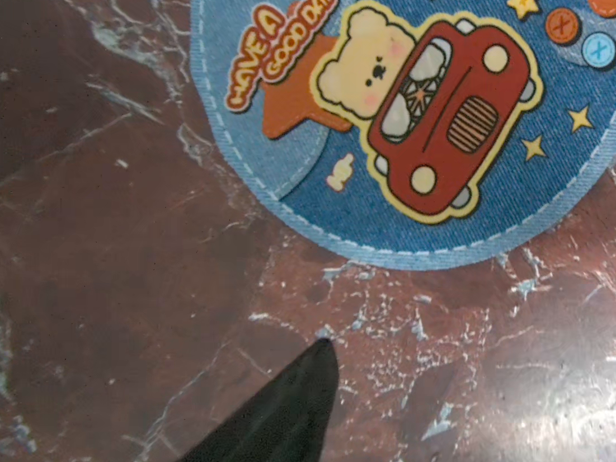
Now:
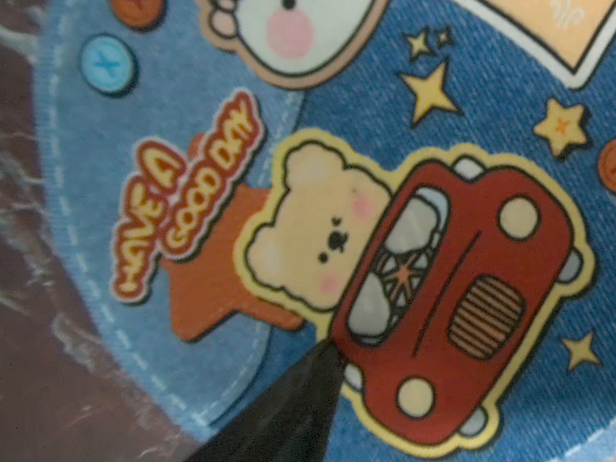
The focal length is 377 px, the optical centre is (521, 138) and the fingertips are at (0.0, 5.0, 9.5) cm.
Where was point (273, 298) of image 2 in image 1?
[333, 110]
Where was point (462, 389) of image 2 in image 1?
[454, 174]
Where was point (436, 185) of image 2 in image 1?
[444, 36]
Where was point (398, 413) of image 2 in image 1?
[410, 190]
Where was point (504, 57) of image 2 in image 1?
out of view
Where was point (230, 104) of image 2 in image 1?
out of view
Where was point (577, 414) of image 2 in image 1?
[531, 193]
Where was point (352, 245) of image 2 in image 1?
[388, 74]
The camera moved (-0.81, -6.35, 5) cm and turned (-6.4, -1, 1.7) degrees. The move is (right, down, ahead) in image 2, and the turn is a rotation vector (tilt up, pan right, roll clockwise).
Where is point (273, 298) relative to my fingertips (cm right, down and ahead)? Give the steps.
Same point in image 1: (333, 110)
Lens distortion: small
Corrected for the turn = (333, 110) rotated by (6.4, 1, -1.7) degrees = (337, 73)
Disparity in y = 73 - 298 = -225 px
Pixels from centre = 73 - 138 = -65 px
Depth = (focal length * move down - pixels from centre * move ahead) / disparity = (377 * (-6.35) - (-65) * 5) / (-225) = (-2393.95 - (-325)) / (-225) = -2068.95 / (-225) = 9.2 cm
Right of the camera: about -6.0 cm
Down from the camera: about 3.7 cm
From the fingertips = (right, down, depth) - fingertips = (-6.0, 3.7, 9.2) - (0.0, 5.0, 9.5) = (-6.0, -1.3, -0.3) cm
Would the fingertips close on that exact spot? no
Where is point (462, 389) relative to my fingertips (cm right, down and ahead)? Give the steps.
Same point in image 1: (454, 174)
Lens distortion: small
Corrected for the turn = (454, 174) rotated by (6.4, 1, -1.7) degrees = (462, 134)
Disparity in y = 134 - 389 = -255 px
Pixels from centre = 134 - 138 = -4 px
Depth = (focal length * move down - pixels from centre * move ahead) / disparity = (377 * (-6.35) - (-4) * 5) / (-255) = (-2393.95 - (-20)) / (-255) = -2373.95 / (-255) = 9.3 cm
Right of the camera: about -1.5 cm
Down from the camera: about 5.8 cm
From the fingertips = (right, down, depth) - fingertips = (-1.5, 5.8, 9.3) - (0.0, 5.0, 9.5) = (-1.5, 0.8, -0.2) cm
Would the fingertips close on that exact spot? yes
